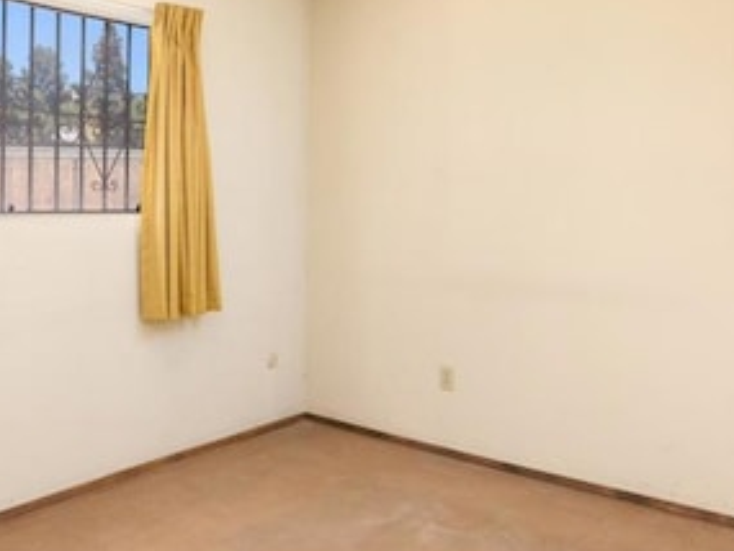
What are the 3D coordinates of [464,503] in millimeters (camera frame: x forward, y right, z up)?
(3377, 369, -920)

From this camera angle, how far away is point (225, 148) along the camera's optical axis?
373 centimetres

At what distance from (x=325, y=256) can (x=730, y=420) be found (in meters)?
2.00

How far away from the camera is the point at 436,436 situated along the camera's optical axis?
4020 millimetres

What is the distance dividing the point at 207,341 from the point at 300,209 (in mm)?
985

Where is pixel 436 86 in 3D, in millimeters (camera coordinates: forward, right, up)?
(3876, 326, 954)

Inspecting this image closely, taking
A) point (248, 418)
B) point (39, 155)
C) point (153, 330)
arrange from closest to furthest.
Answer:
point (39, 155) → point (153, 330) → point (248, 418)

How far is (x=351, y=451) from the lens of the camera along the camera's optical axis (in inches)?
156

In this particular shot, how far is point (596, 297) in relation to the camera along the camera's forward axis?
3554mm

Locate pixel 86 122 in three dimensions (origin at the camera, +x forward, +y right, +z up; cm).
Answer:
(310, -120, 66)

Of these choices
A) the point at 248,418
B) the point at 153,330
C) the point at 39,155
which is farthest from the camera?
the point at 248,418

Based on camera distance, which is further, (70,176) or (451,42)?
(451,42)

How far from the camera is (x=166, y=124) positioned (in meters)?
3.28

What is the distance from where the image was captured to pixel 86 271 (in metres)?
3.10

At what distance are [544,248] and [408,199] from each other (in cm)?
73

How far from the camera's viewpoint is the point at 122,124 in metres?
3.26

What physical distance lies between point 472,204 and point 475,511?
139 cm

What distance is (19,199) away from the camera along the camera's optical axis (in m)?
2.85

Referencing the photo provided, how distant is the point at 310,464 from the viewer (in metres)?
3.72

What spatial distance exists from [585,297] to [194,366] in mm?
1802

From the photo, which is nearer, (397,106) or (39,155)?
(39,155)

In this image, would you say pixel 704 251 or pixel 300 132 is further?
pixel 300 132

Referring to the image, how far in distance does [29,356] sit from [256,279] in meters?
1.39
